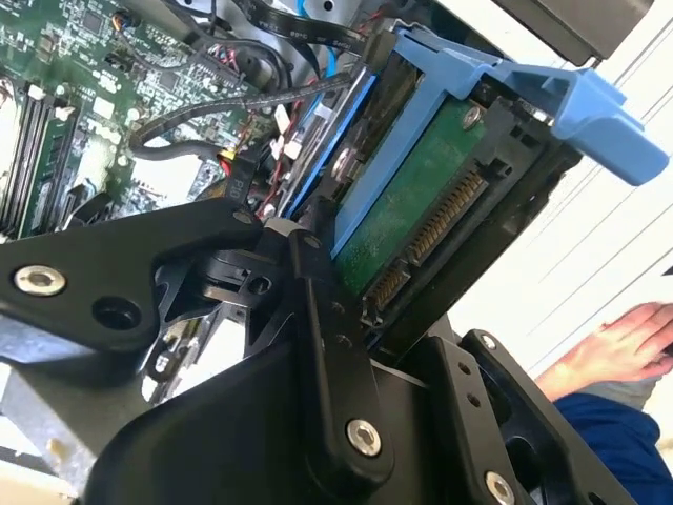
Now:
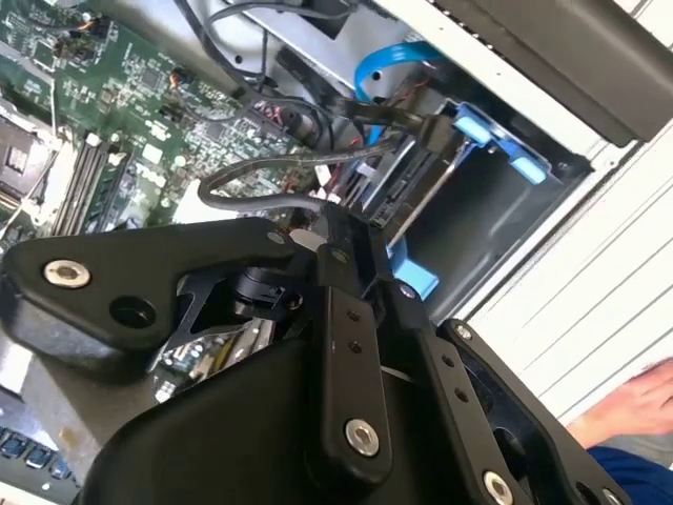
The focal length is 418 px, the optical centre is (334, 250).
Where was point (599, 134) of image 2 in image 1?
[556, 51]
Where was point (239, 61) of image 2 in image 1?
[188, 2]
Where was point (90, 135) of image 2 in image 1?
[32, 87]
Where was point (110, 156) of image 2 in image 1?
[57, 110]
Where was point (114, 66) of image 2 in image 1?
[50, 9]
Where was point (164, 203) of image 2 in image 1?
[121, 161]
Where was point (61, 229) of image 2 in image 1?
[14, 194]
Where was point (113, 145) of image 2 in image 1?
[59, 99]
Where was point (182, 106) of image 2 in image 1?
[130, 54]
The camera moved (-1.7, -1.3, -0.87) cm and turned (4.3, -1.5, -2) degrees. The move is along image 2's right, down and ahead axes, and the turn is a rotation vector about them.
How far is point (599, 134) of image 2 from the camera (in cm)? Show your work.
In image 1: (556, 51)
Lens distortion: small
With the camera's turn undone = (556, 51) rotated by (-4.3, 1.5, 2) degrees = (569, 93)
Shift in y = 93 - 134 = -41 px
Pixels from centre = 93 - 250 = -157 px
Depth = (focal length * move down - pixels from centre * move ahead) / shift = (418 * (-1.3) - (-157) * (-0.87)) / (-41) = (-543.4 - 136.59) / (-41) = -679.99 / (-41) = 16.6 cm
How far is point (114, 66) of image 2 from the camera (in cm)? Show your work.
In image 1: (50, 9)
Lens distortion: small
With the camera's turn undone = (50, 9) rotated by (-4.3, 1.5, 2) degrees = (84, 44)
Shift in x = 84 - 114 = -30 px
Pixels from centre = 84 - 334 = -250 px
Depth = (focal length * move right - pixels from centre * move ahead) / shift = (418 * (-1.7) - (-250) * (-0.87)) / (-30) = (-710.6 - 217.5) / (-30) = -928.1 / (-30) = 30.9 cm
